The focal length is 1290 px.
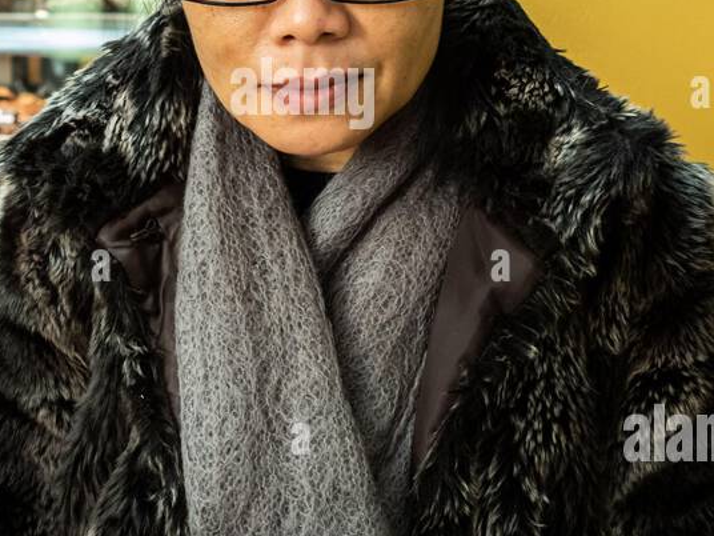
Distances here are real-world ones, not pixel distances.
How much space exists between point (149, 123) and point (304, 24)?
269 mm

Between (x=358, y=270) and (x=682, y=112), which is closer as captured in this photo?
(x=358, y=270)

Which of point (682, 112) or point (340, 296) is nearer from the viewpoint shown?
point (340, 296)

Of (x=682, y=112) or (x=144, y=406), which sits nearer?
(x=144, y=406)

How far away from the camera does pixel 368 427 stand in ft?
4.24

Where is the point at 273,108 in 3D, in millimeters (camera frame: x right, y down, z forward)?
(-79, -151, 1216)

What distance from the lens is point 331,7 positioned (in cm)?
117

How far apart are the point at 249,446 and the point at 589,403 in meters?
0.33

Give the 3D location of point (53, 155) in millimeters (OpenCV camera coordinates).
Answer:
(-321, -119, 1351)

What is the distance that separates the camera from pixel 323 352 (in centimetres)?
125

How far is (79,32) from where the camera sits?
318 centimetres

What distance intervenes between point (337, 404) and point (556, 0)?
1.15 meters

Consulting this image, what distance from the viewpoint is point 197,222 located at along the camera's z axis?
51.2 inches

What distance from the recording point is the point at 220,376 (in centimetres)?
125

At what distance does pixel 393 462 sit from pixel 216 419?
18cm

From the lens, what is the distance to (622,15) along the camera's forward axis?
215 cm

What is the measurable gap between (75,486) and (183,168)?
0.34 metres

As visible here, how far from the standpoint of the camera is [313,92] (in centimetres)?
120

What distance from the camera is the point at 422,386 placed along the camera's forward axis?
1284 mm

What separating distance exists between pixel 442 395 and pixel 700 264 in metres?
0.28

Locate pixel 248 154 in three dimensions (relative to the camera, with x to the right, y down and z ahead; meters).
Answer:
(-0.11, -0.12, 1.33)
